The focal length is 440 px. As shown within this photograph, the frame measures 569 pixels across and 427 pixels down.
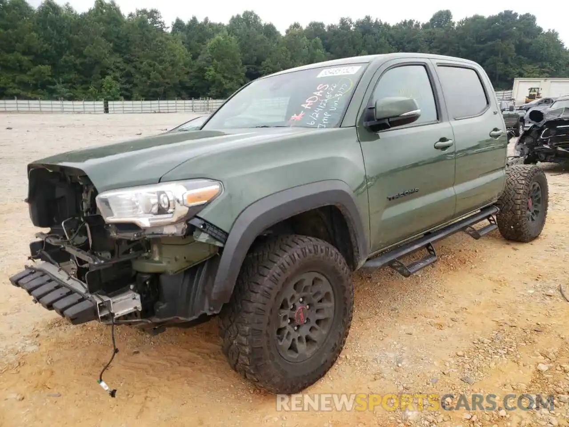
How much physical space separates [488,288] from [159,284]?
293 centimetres

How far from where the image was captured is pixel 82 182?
213 cm

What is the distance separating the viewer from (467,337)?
299 cm

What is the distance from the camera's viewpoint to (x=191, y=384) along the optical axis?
8.39 feet

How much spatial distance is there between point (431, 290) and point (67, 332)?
114 inches

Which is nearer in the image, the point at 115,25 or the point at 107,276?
the point at 107,276

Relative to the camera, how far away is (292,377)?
2340mm

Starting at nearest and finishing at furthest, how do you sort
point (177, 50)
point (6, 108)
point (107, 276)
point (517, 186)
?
1. point (107, 276)
2. point (517, 186)
3. point (6, 108)
4. point (177, 50)

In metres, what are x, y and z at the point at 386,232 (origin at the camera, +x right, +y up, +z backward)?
(0.68, -0.13, -2.91)

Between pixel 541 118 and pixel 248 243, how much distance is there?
368 inches

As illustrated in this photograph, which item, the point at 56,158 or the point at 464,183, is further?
the point at 464,183

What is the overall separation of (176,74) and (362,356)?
2839 inches

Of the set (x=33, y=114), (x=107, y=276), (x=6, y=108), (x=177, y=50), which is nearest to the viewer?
(x=107, y=276)

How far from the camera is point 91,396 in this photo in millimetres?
2463

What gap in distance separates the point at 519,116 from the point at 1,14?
6874 centimetres

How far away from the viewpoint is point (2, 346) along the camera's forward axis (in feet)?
9.70

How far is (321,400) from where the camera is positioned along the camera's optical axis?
94.7 inches

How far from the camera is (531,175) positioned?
481 centimetres

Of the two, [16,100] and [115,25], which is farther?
[115,25]

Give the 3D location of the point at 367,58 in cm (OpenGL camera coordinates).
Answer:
(59, 110, -312)

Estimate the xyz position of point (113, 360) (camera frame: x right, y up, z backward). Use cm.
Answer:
(-110, -94, -283)

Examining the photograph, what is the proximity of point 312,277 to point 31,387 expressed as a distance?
1745mm

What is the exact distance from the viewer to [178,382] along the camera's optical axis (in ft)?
8.47
